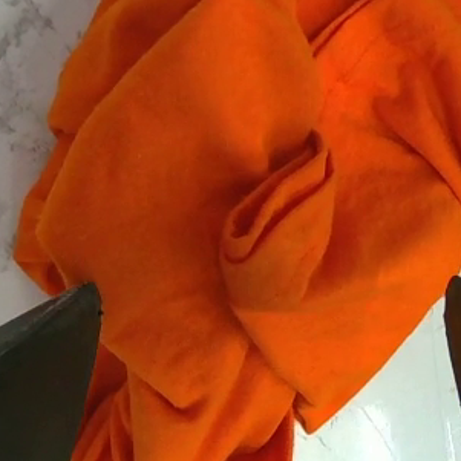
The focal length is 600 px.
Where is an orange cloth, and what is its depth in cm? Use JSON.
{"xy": [300, 109], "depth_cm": 19.2}
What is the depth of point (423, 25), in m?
0.229
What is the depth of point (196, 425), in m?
0.188
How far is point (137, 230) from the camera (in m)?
0.165
